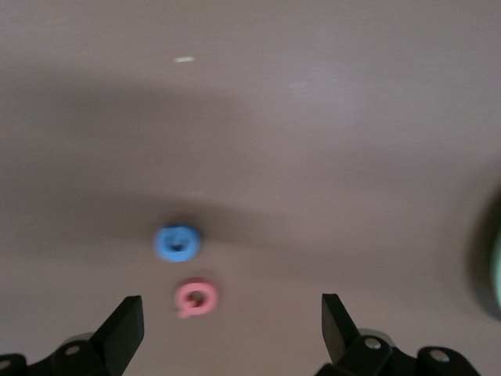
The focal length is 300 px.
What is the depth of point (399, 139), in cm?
24.1
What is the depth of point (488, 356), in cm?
31.9
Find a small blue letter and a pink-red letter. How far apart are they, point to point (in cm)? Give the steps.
Small blue letter: pixel (177, 243), depth ≈ 24.3 cm
Pink-red letter: pixel (195, 298), depth ≈ 26.4 cm
Gap across the image ≈ 5.3 cm
Depth gap = 26.4 - 24.3 = 2.1 cm
Total distance = √(gap across the image² + depth gap²) = √(5.3² + 2.1²) = 5.7 cm
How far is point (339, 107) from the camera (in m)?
0.230
